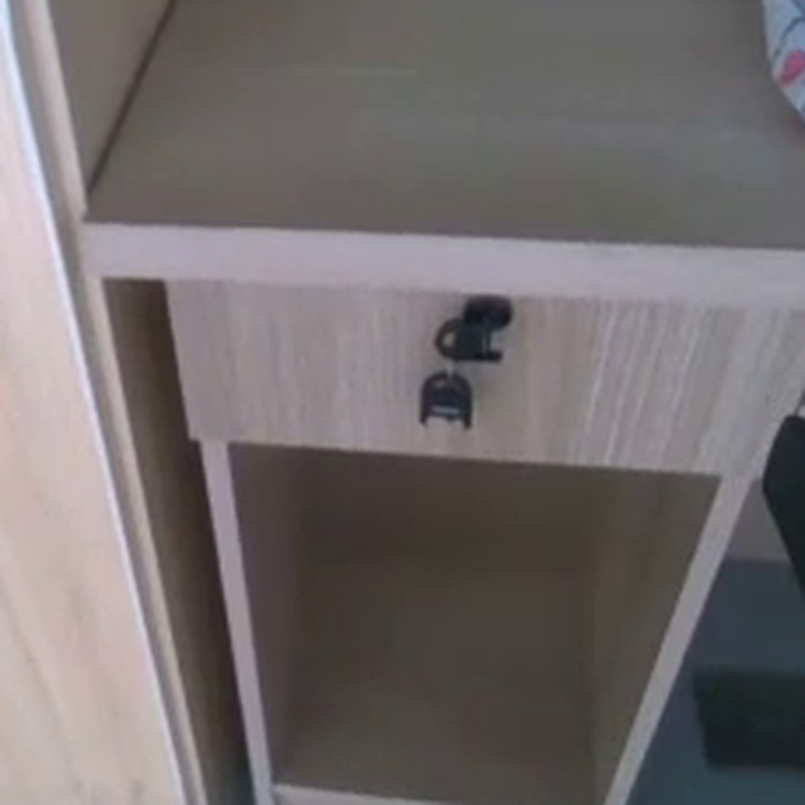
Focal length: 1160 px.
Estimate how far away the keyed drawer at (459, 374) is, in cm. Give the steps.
True span ≈ 28.1 cm
Opposite edges: (179, 357), (797, 395)
Apparent span = √((797 - 179)² + (395 - 357)²) = 619 px
Depth = focal length × true span / apparent span = 1160 × 28.1 / 619 = 52.7 cm
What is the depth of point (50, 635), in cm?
72.2
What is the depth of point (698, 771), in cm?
102.4
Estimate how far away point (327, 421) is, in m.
0.567
